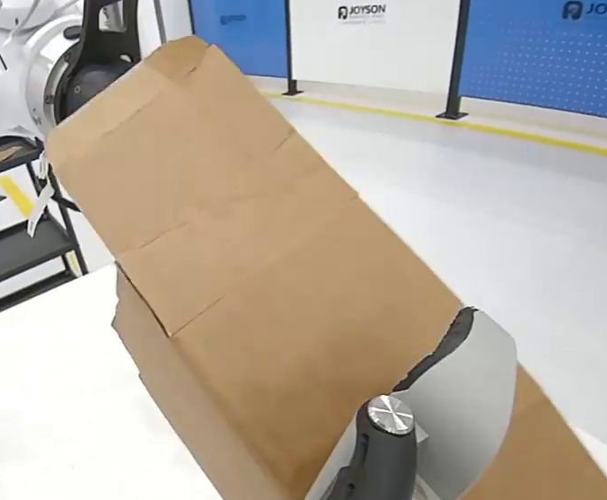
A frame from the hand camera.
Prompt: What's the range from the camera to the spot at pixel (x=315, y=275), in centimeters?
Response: 15.0

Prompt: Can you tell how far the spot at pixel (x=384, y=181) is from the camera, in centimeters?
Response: 235.1

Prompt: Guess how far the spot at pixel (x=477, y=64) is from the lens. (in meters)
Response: 2.748

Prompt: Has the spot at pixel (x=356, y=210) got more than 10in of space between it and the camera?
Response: no

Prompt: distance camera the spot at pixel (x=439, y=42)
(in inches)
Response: 113.0

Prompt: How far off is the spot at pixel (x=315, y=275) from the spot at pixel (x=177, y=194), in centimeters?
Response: 5.5

